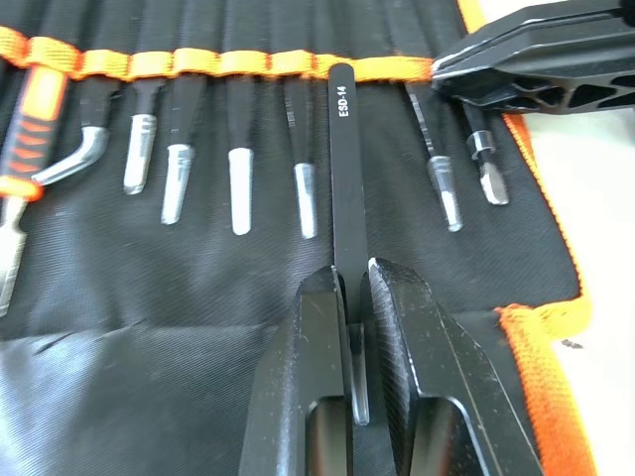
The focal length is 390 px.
Question: The point at (x=583, y=257): less than 7 cm from camera?
Answer: No

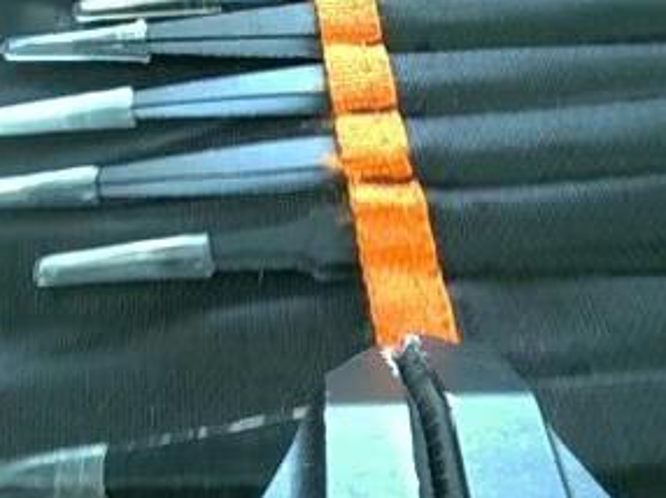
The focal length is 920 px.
Question: The point at (x=192, y=36): less than 10 cm from camera?
Answer: No

